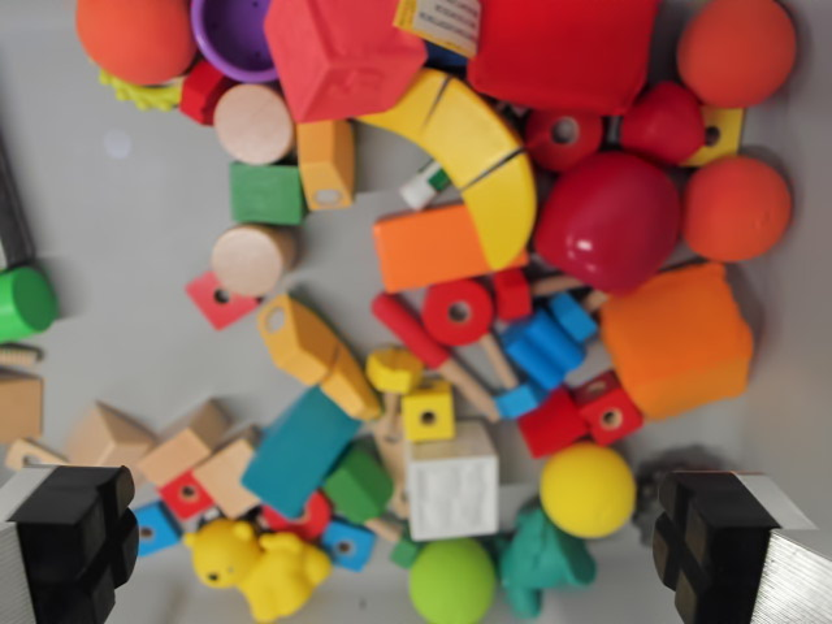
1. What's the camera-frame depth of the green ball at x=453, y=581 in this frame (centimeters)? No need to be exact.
~45 centimeters
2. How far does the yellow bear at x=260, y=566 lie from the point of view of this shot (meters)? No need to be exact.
~0.46 meters
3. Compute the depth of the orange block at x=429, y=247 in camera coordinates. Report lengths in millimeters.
~406 millimeters
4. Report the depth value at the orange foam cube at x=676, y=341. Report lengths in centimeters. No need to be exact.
~41 centimeters
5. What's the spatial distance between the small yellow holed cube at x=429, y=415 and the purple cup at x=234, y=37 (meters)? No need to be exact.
~0.26 meters
